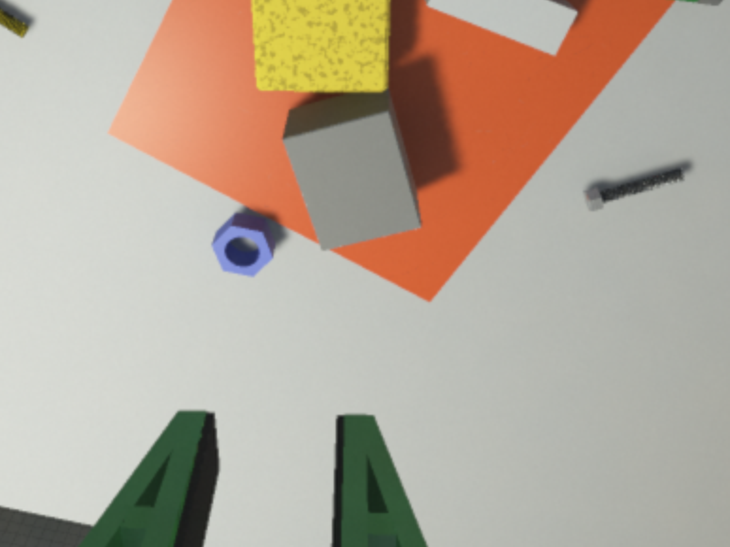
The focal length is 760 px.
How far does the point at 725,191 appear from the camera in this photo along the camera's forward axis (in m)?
0.444

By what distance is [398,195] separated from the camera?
1.294 ft

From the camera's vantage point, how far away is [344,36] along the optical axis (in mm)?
359

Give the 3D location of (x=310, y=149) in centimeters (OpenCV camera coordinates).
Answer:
(-2.8, -6.3, 38.0)

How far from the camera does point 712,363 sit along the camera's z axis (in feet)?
1.683

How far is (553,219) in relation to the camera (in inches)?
17.86

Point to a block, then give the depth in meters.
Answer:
[351,168], 0.386 meters

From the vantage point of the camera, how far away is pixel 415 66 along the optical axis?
1.311 ft

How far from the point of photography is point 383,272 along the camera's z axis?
0.472 m

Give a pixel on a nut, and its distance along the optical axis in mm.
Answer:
(238, 257), 458 mm

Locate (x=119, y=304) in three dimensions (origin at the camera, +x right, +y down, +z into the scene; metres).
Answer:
(-0.159, 0.020, 0.487)

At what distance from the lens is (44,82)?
40.5 centimetres
